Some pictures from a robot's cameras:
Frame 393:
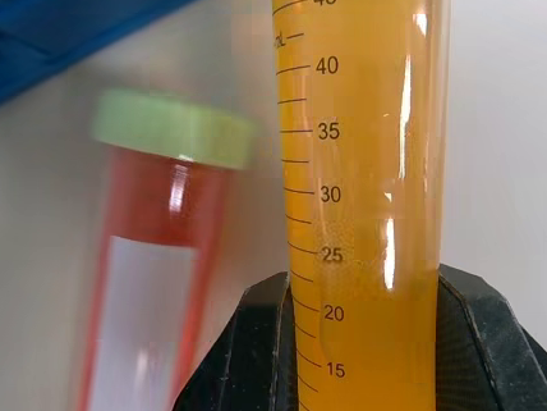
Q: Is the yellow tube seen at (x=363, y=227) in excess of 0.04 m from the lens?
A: Yep.
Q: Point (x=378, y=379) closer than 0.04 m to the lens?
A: Nope.
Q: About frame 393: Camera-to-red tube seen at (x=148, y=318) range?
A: 0.118 m.
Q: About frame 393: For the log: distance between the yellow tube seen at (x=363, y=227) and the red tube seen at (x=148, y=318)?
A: 0.062 m.
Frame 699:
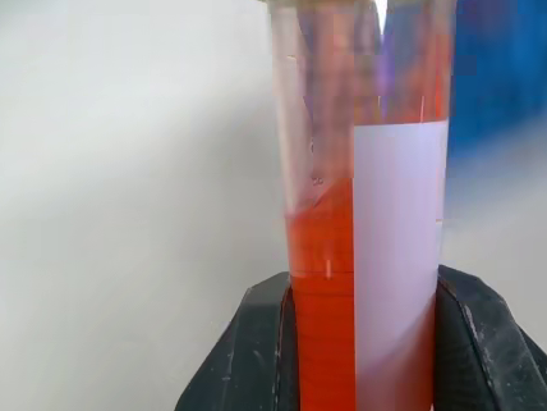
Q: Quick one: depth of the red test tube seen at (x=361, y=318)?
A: 0.075 m.
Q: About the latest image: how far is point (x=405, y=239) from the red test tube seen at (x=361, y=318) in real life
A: 0.014 m.
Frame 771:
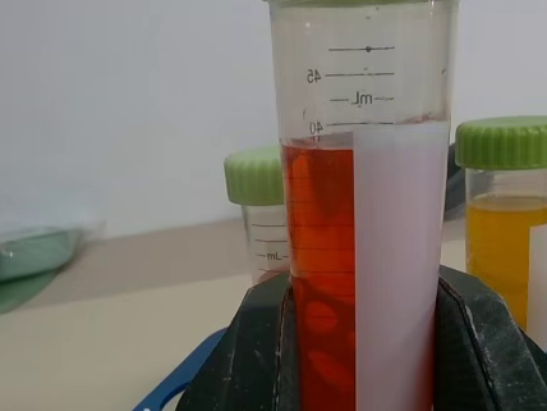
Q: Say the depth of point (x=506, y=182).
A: 0.158 m.
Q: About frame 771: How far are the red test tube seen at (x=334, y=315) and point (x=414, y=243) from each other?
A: 0.017 m.
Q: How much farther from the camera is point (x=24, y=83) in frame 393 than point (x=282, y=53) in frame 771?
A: 0.063 m.
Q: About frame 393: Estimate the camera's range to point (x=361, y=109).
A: 0.077 m.
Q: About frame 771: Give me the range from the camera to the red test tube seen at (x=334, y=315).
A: 0.077 m.
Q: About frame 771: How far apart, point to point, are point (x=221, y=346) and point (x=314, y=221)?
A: 0.023 m.
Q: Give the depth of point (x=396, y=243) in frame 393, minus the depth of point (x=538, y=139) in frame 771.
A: -0.072 m.
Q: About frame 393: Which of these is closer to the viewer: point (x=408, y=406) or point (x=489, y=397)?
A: Point (x=489, y=397).
